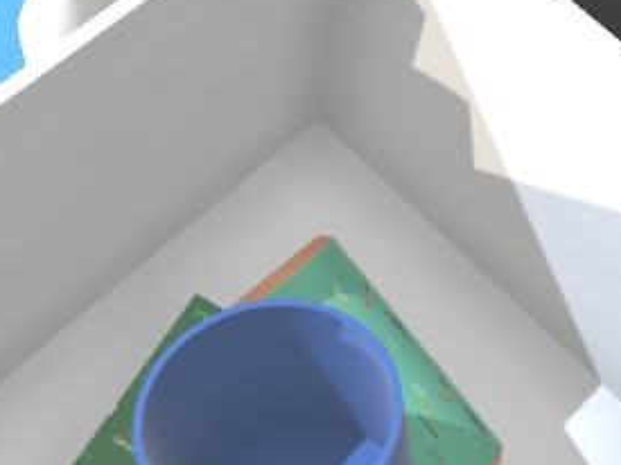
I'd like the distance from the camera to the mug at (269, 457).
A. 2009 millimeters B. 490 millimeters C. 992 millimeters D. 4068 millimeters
B. 490 millimeters
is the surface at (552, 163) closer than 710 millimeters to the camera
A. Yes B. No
A. Yes
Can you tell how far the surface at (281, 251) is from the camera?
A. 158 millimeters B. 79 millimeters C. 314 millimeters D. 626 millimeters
D. 626 millimeters
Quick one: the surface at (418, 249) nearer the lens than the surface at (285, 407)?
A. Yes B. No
B. No
